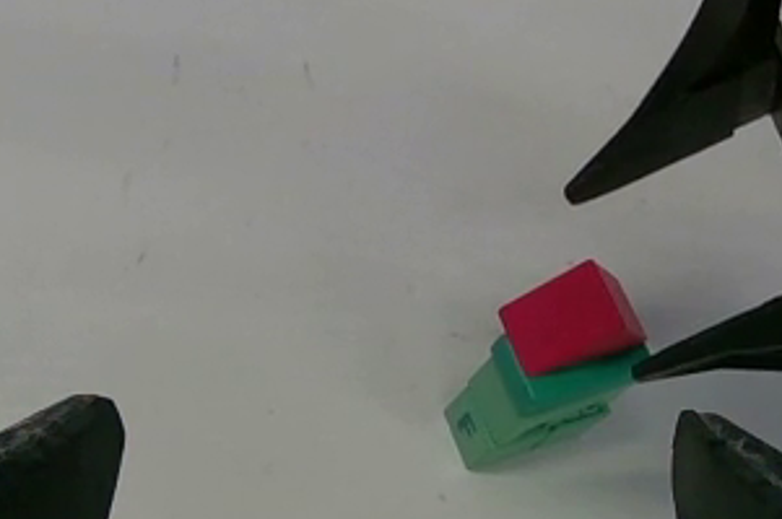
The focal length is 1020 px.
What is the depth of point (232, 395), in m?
0.421
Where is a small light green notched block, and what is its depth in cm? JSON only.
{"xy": [510, 413], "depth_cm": 39.6}
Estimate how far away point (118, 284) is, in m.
0.426
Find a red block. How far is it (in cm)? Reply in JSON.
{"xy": [578, 317], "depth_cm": 37.5}
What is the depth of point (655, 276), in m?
0.521
